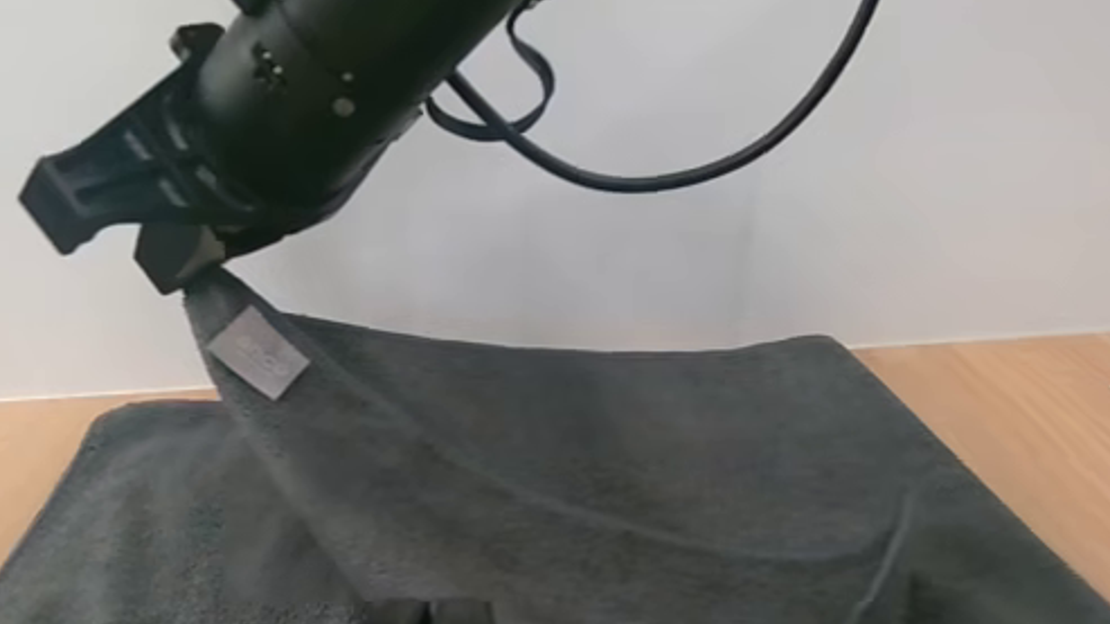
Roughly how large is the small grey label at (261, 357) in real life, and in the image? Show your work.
True size ≈ 3.3 cm
Endpoints: (227, 325), (289, 384)
Size in the image = √((289 − 227)² + (384 − 325)²) = 86 px
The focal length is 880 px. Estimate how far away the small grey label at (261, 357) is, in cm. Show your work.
Distance from the camera = focal length × true size ÷ size in the image = 880 × 3.3 ÷ 86 = 33.8 cm
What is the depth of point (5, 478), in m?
0.428
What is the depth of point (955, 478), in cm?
36.8
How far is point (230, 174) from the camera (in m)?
0.267
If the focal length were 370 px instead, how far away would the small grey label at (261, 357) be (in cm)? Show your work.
Distance from the camera = focal length × true size ÷ size in the image = 370 × 3.3 ÷ 86 = 14.2 cm
